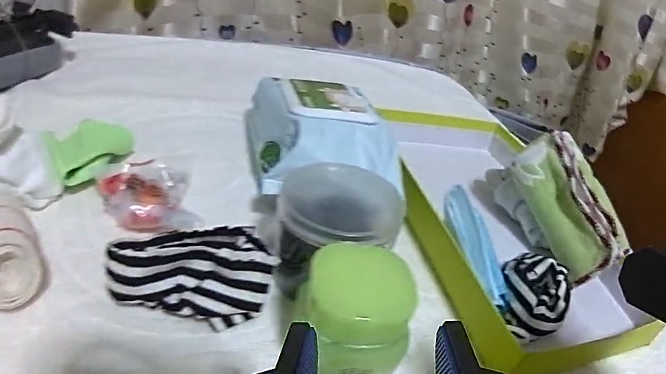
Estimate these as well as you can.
(1) Report the depth value at the green lid at (359, 290).
Solution: 19.2 centimeters.
(2) The green lid at (359, 290): how wide?
Solution: 5.0 centimeters.
(3) Depth check: which is nearer the camera, the black-and-white striped sock at (212, 277) or the wipes pack at (298, 124)?
Solution: The black-and-white striped sock.
